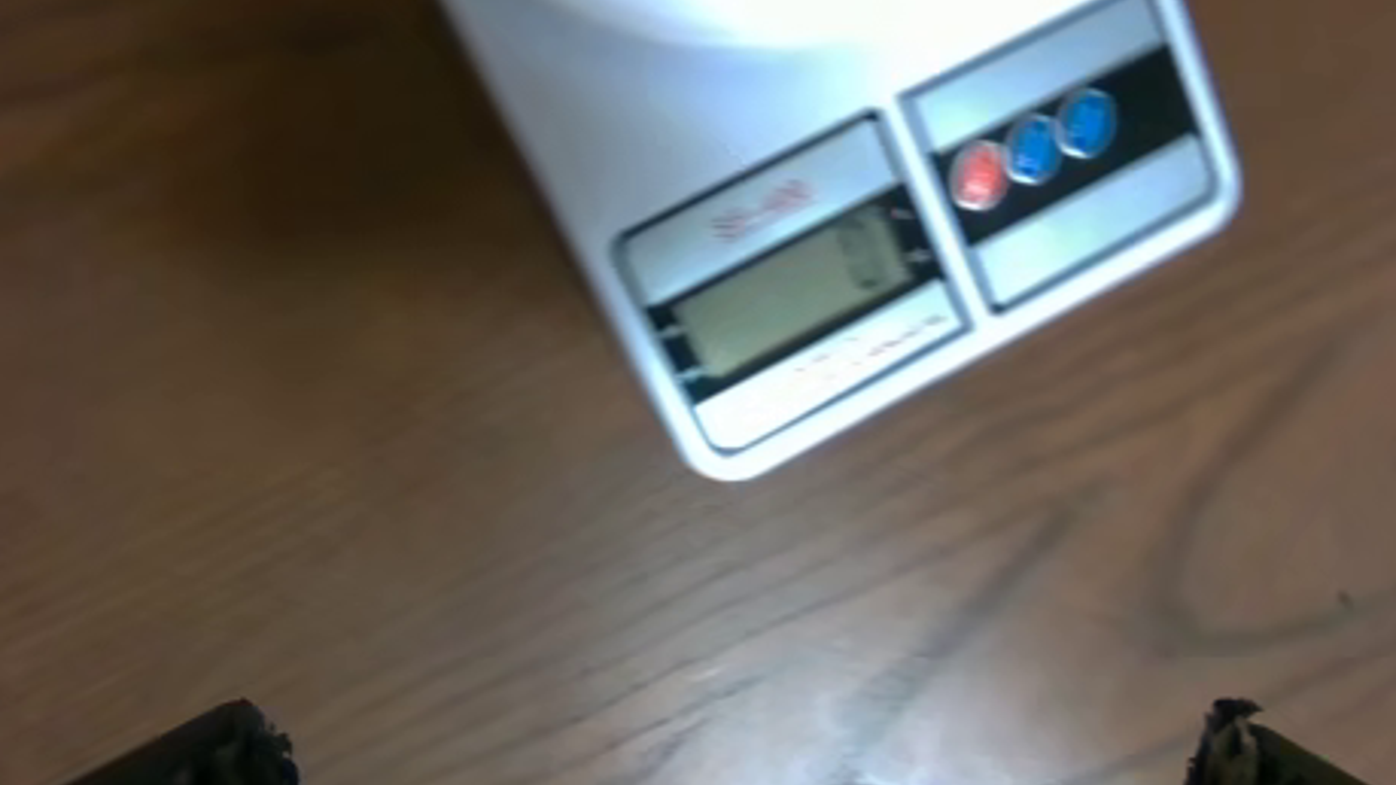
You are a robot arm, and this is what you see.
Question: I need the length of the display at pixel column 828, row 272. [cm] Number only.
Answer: 5

